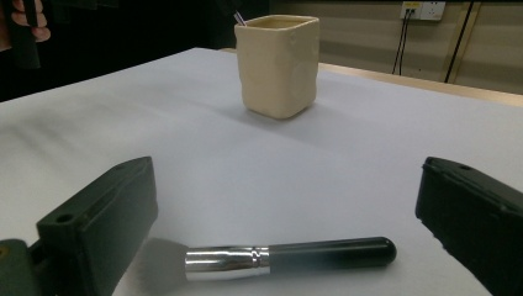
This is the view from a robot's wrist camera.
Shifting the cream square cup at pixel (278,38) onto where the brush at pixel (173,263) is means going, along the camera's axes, 0.077 metres left, 0.191 metres down and 0.095 metres back.
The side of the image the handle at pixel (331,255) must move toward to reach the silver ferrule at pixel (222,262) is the left.
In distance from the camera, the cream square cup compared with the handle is farther.
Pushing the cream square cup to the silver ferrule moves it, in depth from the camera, closer
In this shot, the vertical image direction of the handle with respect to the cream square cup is down.
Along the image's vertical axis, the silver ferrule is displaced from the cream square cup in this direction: down.
